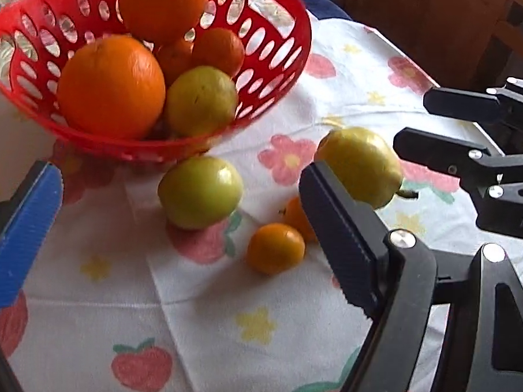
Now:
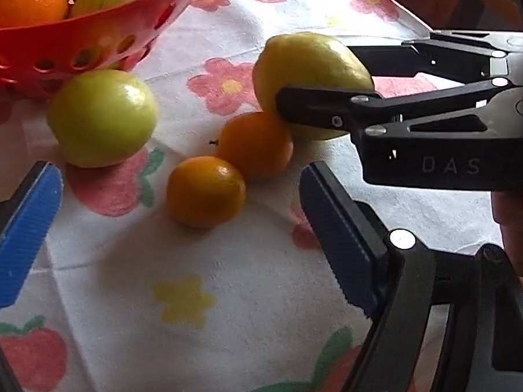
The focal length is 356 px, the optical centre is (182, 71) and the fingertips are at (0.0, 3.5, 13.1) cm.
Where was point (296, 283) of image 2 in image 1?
[333, 313]
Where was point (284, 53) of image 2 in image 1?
[341, 151]
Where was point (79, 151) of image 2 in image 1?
[186, 219]
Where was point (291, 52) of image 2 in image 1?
[347, 151]
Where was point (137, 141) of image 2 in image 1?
[228, 211]
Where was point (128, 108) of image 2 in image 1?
[224, 189]
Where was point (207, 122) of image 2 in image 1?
[274, 192]
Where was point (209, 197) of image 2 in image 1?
[279, 253]
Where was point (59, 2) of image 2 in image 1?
[160, 92]
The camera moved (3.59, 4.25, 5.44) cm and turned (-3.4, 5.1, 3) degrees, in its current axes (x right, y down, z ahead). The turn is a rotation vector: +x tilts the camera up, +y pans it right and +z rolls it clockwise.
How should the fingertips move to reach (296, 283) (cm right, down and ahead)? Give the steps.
Match in image 1: (333, 313)
Lens distortion: too large to triangulate
Depth by eye ≈ 13.5 cm
Right of the camera ≈ 5.2 cm
Down from the camera ≈ 9.6 cm
Offset = (right, down, depth) - fingertips = (5.2, 9.6, 13.5) - (0.0, 3.5, 13.1) = (5.2, 6.1, 0.4) cm
Would the fingertips close on that exact spot? no
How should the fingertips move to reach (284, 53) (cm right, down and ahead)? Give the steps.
Match in image 1: (341, 151)
Lens distortion: too large to triangulate
Depth by eye ≈ 17.8 cm
Right of the camera ≈ 5.3 cm
Down from the camera ≈ -0.9 cm
Offset = (right, down, depth) - fingertips = (5.3, -0.9, 17.8) - (0.0, 3.5, 13.1) = (5.3, -4.4, 4.7) cm
Would the fingertips close on that exact spot? no
